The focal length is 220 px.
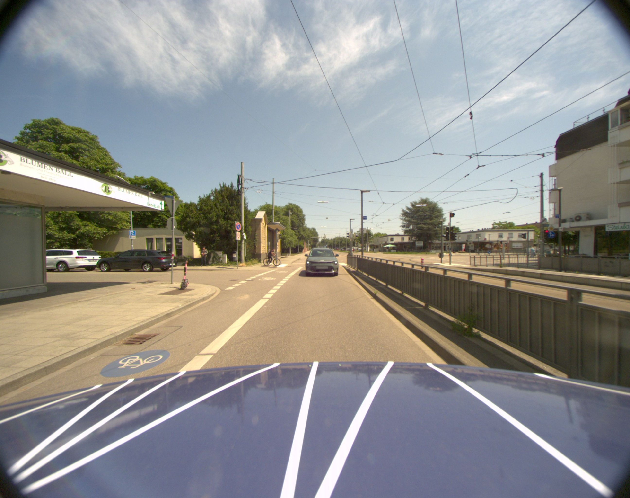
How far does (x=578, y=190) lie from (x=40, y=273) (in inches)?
1380

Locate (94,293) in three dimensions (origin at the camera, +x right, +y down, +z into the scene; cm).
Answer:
(-770, 147, 768)

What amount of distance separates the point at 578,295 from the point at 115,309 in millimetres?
14039

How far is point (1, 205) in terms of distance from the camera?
5.99 metres

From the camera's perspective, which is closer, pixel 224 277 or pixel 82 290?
pixel 82 290

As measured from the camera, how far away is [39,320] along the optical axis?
496cm

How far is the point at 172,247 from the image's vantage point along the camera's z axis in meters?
23.8

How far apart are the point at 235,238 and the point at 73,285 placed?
10.1 metres

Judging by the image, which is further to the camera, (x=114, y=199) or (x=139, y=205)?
(x=139, y=205)

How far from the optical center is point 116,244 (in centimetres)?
2289

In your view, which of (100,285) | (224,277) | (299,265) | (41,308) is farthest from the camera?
(299,265)

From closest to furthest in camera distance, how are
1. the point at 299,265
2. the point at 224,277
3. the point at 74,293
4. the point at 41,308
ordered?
1. the point at 41,308
2. the point at 74,293
3. the point at 224,277
4. the point at 299,265

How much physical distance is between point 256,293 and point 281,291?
97 cm

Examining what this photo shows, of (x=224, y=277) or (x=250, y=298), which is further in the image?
(x=224, y=277)

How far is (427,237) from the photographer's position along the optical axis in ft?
238

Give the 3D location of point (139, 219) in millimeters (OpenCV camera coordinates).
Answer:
(-25682, -4610, 32163)

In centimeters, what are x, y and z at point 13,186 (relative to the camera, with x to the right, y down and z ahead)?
(-736, -157, 537)

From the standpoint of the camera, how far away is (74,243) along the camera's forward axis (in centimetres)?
2280

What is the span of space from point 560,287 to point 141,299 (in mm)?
15212

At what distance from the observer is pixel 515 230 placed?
65.8 meters

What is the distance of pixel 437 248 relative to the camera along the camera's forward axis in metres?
67.0

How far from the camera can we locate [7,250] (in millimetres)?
6137

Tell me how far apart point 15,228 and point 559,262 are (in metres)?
22.9
